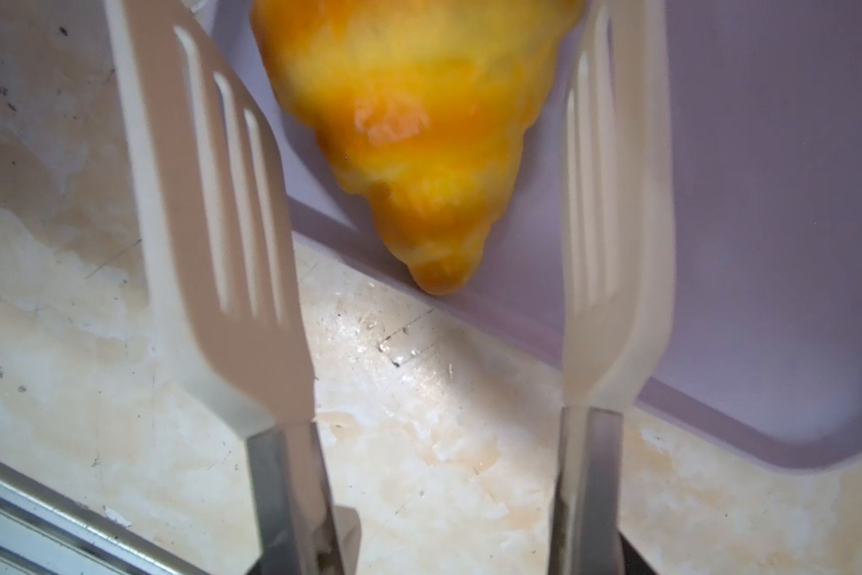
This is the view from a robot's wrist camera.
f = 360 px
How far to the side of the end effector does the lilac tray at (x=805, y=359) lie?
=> 14.0 cm right
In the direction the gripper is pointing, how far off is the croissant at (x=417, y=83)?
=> 2.8 cm
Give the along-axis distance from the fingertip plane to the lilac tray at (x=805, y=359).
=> 5.2 cm
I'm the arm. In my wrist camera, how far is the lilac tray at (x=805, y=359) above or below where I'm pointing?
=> 1.1 cm up
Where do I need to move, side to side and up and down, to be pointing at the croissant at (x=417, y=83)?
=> 0.4 cm left / 9.4 cm up
